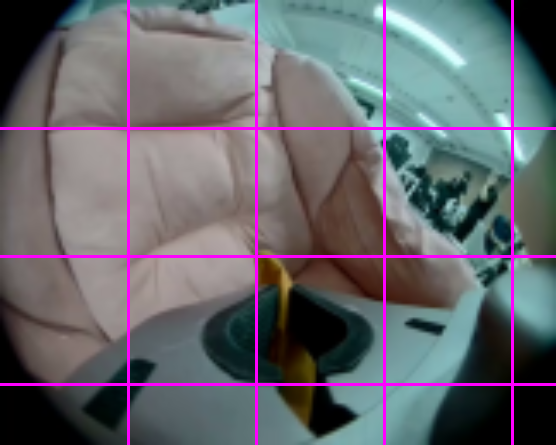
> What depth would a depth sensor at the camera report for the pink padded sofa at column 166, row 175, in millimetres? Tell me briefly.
I'd estimate 119 millimetres.
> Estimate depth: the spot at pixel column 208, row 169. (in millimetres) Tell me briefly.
Looks like 154 millimetres.
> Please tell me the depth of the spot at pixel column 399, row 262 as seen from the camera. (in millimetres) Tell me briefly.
That's 165 millimetres.
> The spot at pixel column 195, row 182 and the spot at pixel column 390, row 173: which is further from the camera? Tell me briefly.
The spot at pixel column 390, row 173, by depth.
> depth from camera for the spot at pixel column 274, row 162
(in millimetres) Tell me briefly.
207 millimetres or so.
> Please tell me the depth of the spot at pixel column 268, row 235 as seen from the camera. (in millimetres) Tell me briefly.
Estimated at 210 millimetres.
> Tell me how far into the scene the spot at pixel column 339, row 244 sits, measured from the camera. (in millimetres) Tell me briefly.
Around 226 millimetres.
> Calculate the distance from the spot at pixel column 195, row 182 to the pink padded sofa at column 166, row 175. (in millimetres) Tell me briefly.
Just about 36 millimetres.
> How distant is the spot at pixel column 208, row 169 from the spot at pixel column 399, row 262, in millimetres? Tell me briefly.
Just about 316 millimetres.
